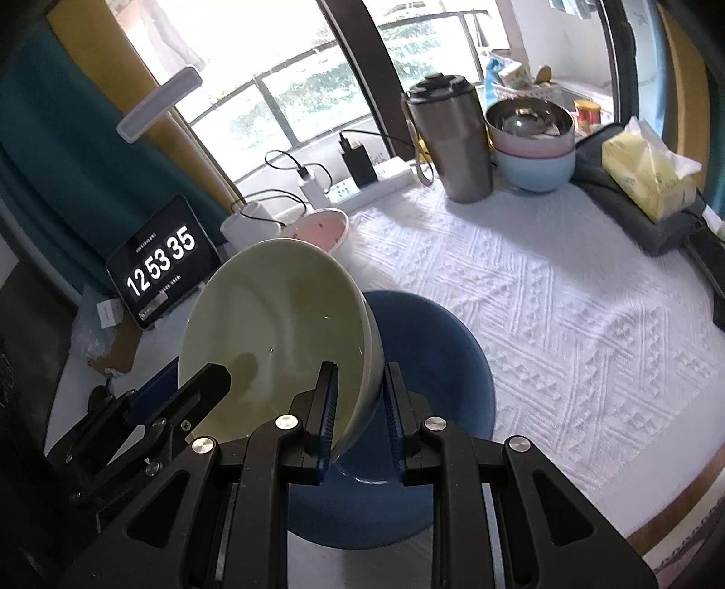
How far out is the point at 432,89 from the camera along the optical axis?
0.794 ft

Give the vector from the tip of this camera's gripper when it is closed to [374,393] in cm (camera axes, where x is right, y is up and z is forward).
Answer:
(0.5, 0.0, -2.9)

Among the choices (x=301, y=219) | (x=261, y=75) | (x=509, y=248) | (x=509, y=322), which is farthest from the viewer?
(x=261, y=75)

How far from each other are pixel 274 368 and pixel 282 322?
29 millimetres

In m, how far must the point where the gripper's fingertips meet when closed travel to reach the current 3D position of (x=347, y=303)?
0.036

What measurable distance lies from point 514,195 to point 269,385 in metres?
0.355

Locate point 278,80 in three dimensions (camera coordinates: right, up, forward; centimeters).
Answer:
(-52.2, 141.1, 136.7)

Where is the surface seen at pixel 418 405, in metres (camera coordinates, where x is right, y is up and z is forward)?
(0.021, -0.038, 0.091)

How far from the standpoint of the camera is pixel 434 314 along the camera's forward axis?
0.556 ft

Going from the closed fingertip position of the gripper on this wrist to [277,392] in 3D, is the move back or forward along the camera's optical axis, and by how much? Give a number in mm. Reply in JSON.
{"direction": "forward", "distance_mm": 30}

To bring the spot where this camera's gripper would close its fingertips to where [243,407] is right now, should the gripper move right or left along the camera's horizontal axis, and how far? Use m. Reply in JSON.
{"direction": "left", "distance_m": 0.070}

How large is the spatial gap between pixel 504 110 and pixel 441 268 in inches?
9.33

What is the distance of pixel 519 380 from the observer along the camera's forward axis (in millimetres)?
187

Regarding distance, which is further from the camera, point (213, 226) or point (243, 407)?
point (213, 226)

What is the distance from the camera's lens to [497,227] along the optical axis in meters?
0.293

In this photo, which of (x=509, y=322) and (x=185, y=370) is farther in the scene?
(x=509, y=322)

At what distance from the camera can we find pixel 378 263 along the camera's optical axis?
0.335m

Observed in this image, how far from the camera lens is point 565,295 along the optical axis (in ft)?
0.679

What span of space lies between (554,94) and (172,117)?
61.7cm

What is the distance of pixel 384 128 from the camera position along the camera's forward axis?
20.02 inches

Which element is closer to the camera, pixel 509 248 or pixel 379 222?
pixel 509 248

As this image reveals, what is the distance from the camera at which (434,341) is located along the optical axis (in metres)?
0.175

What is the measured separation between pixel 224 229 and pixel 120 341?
32.4cm

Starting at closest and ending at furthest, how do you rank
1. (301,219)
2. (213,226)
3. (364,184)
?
(301,219)
(364,184)
(213,226)

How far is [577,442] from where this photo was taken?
0.439ft

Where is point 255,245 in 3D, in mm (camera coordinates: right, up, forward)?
(-54, 27, 139)

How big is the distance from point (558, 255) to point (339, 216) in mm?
264
